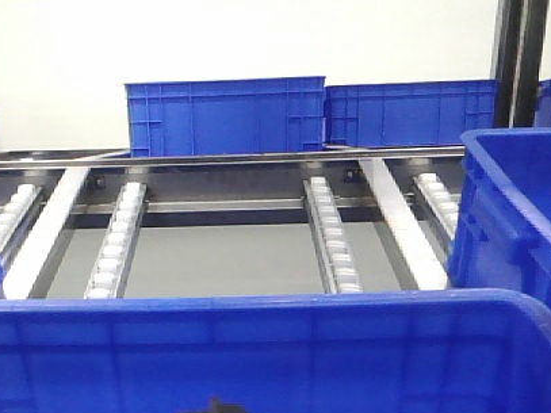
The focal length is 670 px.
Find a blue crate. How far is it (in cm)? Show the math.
Pixel: (270, 115)
Edges: (130, 120), (322, 113)
Apparent size = sqrt((322 - 130)^2 + (120 - 113)^2) = 192 px
Physical size: about 42.1 cm
Depth = focal length * physical size / apparent size = 670 * 42.1 / 192 = 146.9 cm
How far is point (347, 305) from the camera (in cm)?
44.7
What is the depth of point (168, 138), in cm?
147.7
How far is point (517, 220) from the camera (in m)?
0.57
